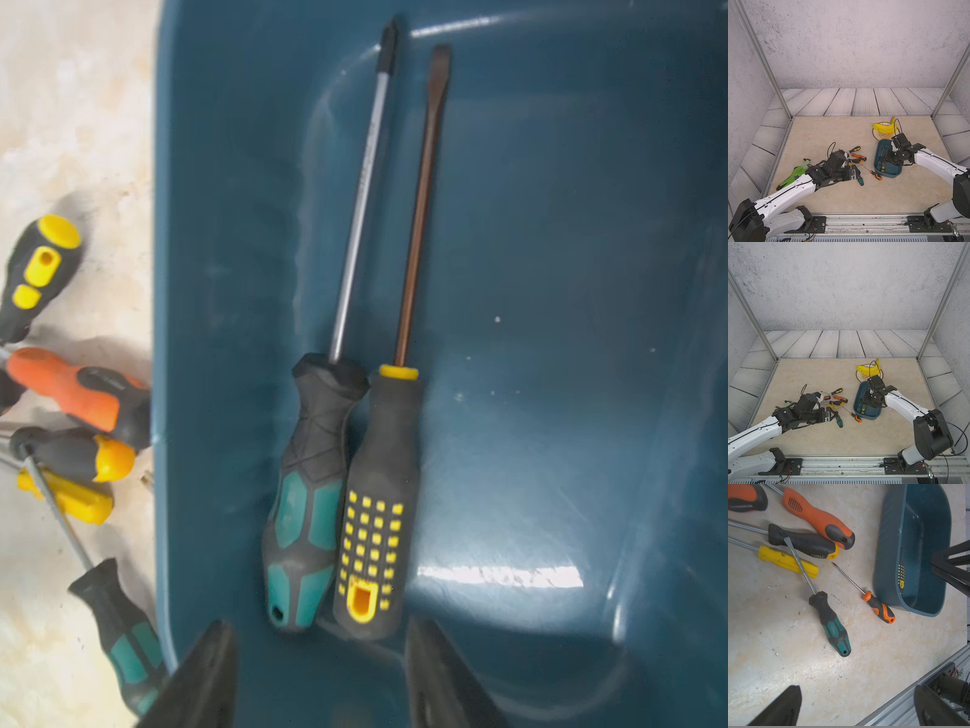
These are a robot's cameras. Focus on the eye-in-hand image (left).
Give the along-axis distance from the fingertip plane to the teal-grip screwdriver at (307, 510). In centimeters, please. Reply in plain English. 5.4 centimeters from the fingertips.
In your own frame, how far and which ways do you need to move to touch the storage box at (572, 384), in centimeters? Reply in plain English. The move is 7.9 centimeters to the right, 3.0 centimeters up and 5.8 centimeters forward.
Is the gripper's aim off the teal-grip screwdriver at (307, 510) by no more than 3 centimeters? (yes/no) Yes.
How far am I from the yellow-dotted screwdriver at (374, 510), measured at the fingertips, in centimeters? Reply in plain English. About 5.2 centimeters.
